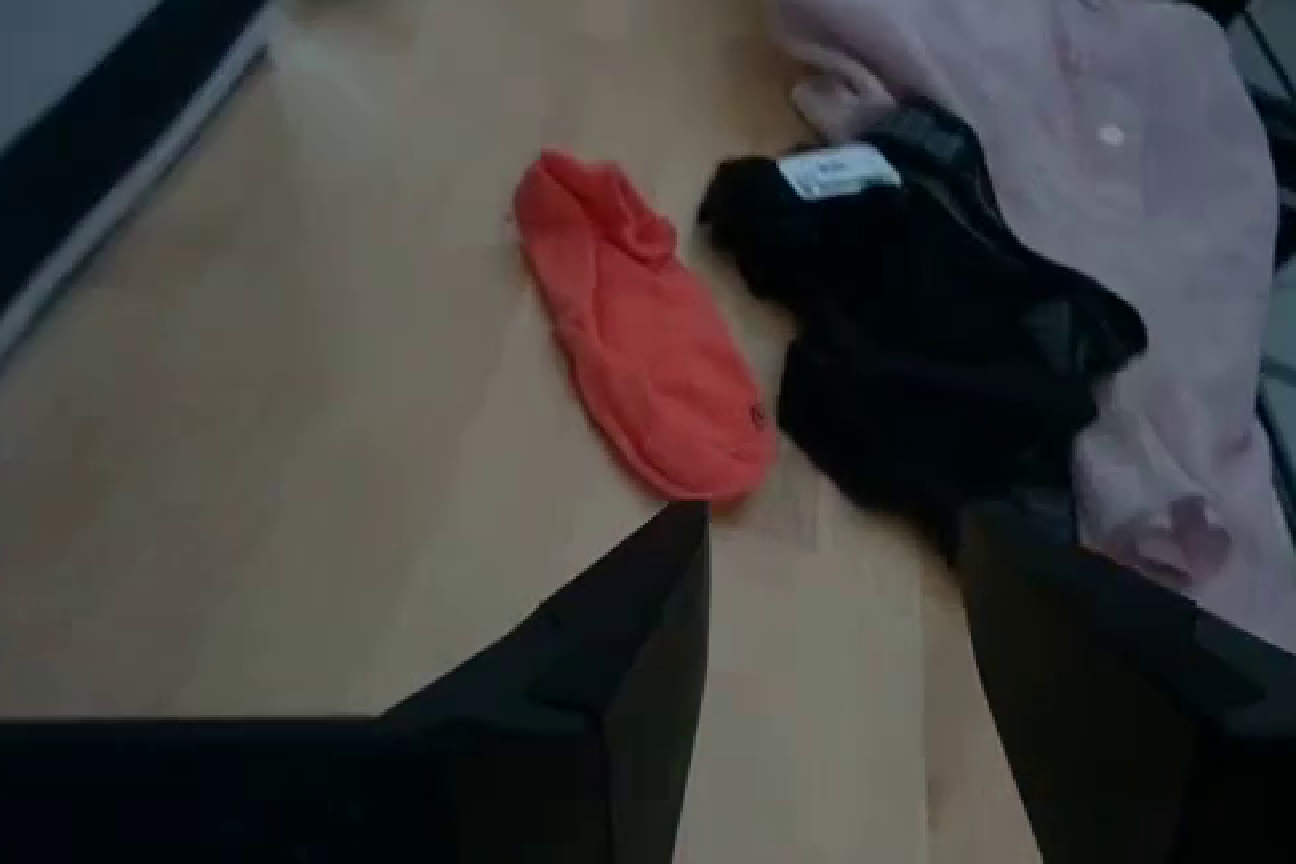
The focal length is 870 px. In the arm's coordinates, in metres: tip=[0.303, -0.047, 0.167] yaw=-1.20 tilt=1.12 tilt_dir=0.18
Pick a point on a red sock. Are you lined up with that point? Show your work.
Red sock: pixel (636, 329)
Where the gripper would land, going straight down: (570, 862)
Offset right in the picture ≈ -0.006 m (measured in the arm's xy plane; from this camera angle, the point appears right of the landing spot)
Offset up in the picture ≈ 0.175 m
Picture right, in the arm's axes = (cos(yaw), sin(yaw)) = (cos(-1.20), sin(-1.20)) = (0.362, -0.932)
Picture up, in the arm's axes = (-sin(yaw), cos(yaw)) = (0.932, 0.362)
Move = offset right × picture right + offset up × picture up = -0.006 × (0.362, -0.932) + 0.175 × (0.932, 0.362) = (0.161, 0.069) m
Target = tip + move = (0.303, -0.047) + (0.161, 0.069) = (0.464, 0.022) m
Length of the move = √(0.161² + 0.069²) = 0.175 m
Lined up (within 0.02 m)? 0.175 ≥ 0.02, so no
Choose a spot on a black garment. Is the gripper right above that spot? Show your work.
Black garment: pixel (929, 329)
Where the gripper would land, going straight down: (570, 862)
Offset right in the picture ≈ 0.106 m
Offset up in the picture ≈ 0.193 m
Picture right, in the arm's axes = (cos(yaw), sin(yaw)) = (cos(-1.20), sin(-1.20)) = (0.362, -0.932)
Picture up, in the arm's axes = (-sin(yaw), cos(yaw)) = (0.932, 0.362)
Move = offset right × picture right + offset up × picture up = 0.106 × (0.362, -0.932) + 0.193 × (0.932, 0.362) = (0.218, -0.029) m
Target = tip + move = (0.303, -0.047) + (0.218, -0.029) = (0.521, -0.076) m
Length of the move = √(0.218² + (-0.029)²) = 0.220 m
Lined up (within 0.02 m)? 0.220 ≥ 0.02, so no
